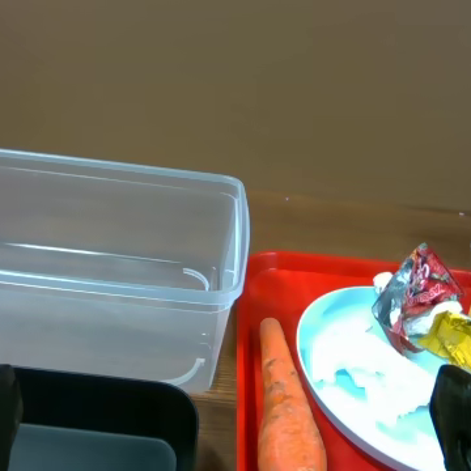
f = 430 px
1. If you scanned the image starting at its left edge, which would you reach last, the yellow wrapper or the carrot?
the yellow wrapper
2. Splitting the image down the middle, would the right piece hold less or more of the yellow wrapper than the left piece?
more
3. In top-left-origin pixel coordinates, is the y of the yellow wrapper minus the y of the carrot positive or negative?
negative
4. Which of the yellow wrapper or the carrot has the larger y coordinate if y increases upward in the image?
the yellow wrapper
